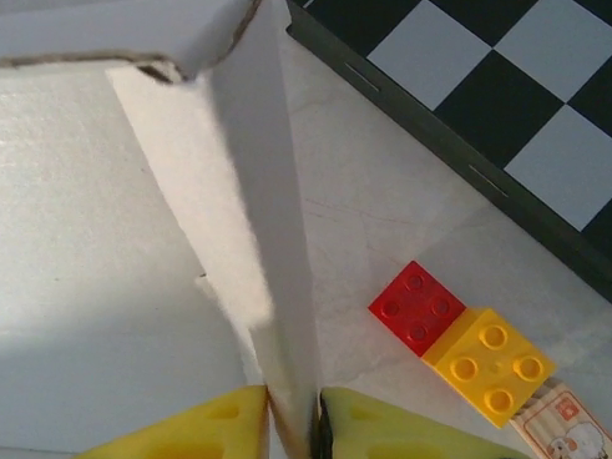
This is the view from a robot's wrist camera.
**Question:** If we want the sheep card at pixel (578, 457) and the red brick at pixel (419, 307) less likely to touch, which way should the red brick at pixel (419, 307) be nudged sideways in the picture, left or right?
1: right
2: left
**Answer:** 2

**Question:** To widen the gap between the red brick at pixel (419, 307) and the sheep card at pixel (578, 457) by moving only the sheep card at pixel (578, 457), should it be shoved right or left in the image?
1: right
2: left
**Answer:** 1

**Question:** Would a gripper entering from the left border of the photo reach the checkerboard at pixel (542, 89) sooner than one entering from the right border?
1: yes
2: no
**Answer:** 2

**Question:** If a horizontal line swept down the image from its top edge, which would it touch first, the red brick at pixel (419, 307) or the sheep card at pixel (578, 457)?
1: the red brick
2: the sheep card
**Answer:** 1

